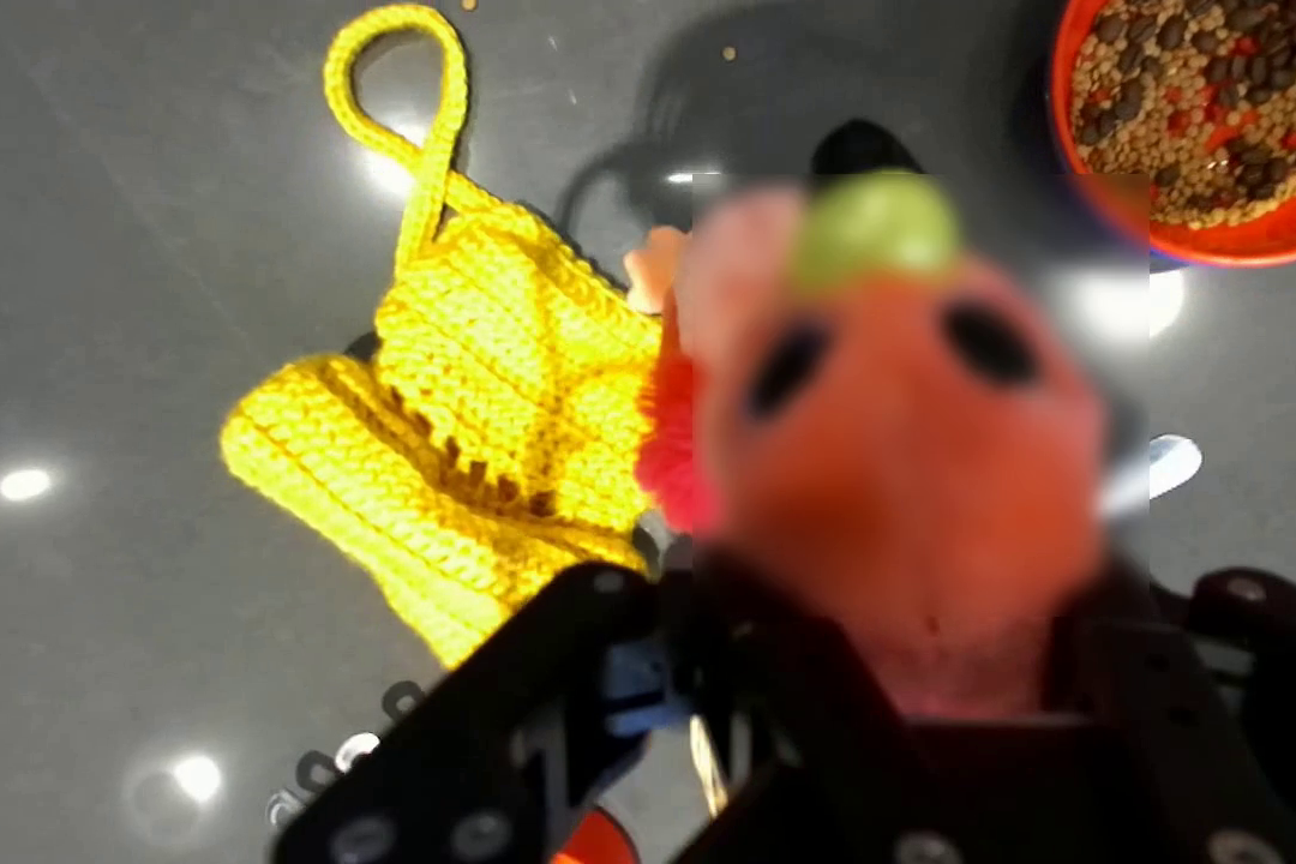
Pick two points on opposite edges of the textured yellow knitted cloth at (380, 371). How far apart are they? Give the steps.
Real span ≈ 15.6 cm
Edges: (234, 473), (566, 244)
Apparent span = √((566 − 234)² + (473 − 244)²) = 403 px
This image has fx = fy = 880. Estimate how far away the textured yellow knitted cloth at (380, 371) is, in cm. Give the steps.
Depth = focal length × real span ÷ apparent span = 880 × 15.6 ÷ 403 = 34.1 cm
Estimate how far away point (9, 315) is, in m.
0.404
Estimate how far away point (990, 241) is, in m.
0.386
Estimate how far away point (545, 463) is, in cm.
37.9
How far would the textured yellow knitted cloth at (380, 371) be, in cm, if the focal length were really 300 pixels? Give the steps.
Depth = focal length × real span ÷ apparent span = 300 × 15.6 ÷ 403 = 11.6 cm
